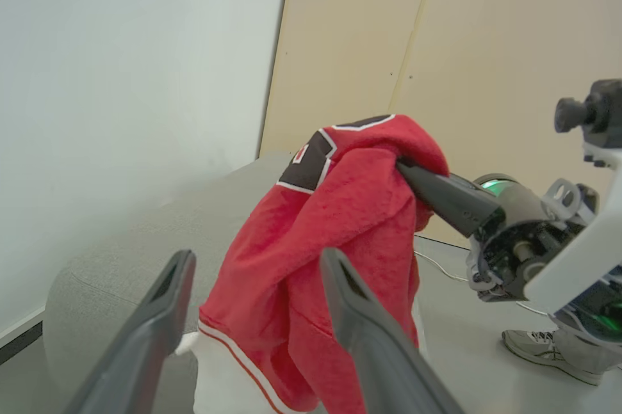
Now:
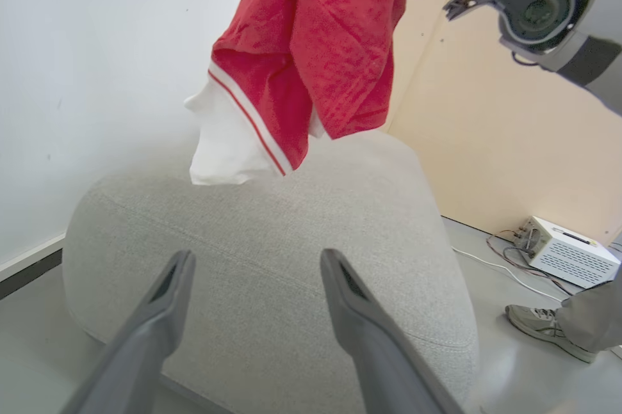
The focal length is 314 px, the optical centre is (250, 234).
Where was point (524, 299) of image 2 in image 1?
[523, 321]
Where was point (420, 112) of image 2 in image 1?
hidden
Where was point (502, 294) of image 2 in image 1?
[496, 318]
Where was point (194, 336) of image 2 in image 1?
[157, 402]
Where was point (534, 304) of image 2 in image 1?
[532, 327]
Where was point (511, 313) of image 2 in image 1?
[507, 338]
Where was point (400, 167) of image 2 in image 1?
hidden
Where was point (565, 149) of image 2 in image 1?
[544, 166]
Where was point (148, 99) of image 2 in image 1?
[127, 168]
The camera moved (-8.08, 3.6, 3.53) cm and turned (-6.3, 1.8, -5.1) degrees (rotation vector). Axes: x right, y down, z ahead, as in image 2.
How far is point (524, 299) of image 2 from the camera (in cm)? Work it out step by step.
Match in image 1: (523, 321)
Lens distortion: too large to triangulate
Depth by eye: about 103.6 cm
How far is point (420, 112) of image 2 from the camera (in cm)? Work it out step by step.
Match in image 1: hidden, so can't triangulate
Depth by eye: about 134.8 cm
